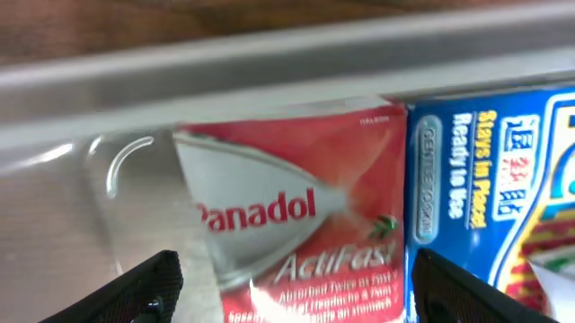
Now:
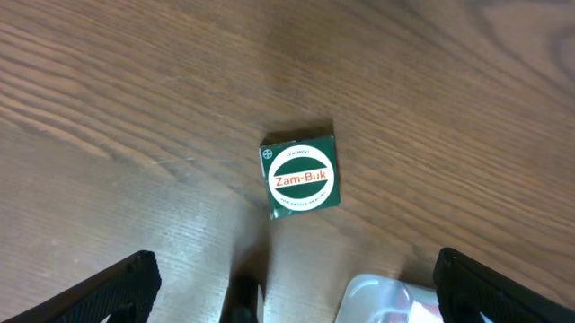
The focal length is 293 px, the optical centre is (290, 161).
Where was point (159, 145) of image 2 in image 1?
out of view
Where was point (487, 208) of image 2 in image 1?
out of view
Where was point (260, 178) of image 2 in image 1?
out of view
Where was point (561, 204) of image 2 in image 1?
out of view
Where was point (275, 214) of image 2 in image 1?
out of view
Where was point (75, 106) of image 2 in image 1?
out of view
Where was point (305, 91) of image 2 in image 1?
out of view
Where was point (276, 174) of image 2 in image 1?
out of view
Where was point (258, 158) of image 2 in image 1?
out of view
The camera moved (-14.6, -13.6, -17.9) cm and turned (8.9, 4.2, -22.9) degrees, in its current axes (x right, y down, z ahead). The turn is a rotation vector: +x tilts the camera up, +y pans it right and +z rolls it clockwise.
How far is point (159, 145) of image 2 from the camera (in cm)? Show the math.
Match in image 1: out of view, so can't triangulate
Depth by eye ≈ 26.2 cm
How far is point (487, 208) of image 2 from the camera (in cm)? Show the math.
Match in image 1: out of view, so can't triangulate
Depth by eye ≈ 29.8 cm
